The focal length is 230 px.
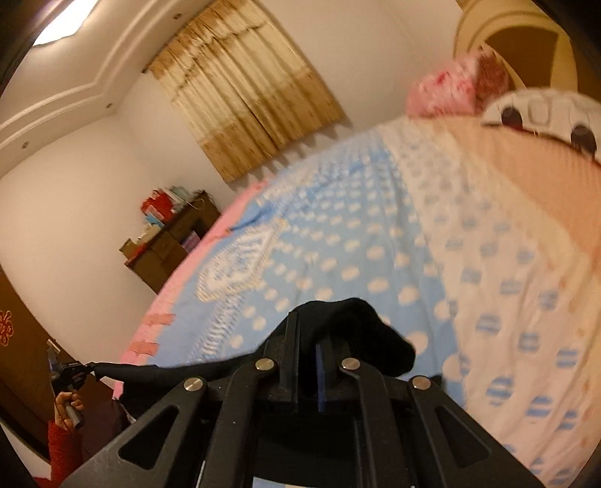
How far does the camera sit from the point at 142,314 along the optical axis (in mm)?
2033

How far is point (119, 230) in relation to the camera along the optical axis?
80.00 inches

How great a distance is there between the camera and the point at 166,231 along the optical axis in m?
2.06

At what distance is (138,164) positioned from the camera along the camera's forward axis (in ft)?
7.80

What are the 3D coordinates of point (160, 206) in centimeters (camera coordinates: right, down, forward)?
(-173.1, -63.4, 238.9)

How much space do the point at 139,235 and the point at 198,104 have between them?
1660mm

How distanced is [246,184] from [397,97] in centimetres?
192.8

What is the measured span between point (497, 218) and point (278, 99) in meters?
2.23

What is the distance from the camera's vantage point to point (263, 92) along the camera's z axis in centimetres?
181.7

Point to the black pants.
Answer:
(361, 330)

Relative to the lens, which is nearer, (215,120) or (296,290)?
(296,290)

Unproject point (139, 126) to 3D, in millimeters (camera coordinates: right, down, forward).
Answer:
(-2239, -1812, 2191)

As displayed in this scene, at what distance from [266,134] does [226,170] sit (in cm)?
65.1

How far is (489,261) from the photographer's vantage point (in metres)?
0.24

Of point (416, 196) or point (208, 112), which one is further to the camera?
point (208, 112)

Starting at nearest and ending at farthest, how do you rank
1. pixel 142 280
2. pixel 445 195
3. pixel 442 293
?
pixel 442 293, pixel 445 195, pixel 142 280

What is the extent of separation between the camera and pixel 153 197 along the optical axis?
237.8cm

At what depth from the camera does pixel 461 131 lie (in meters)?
0.54
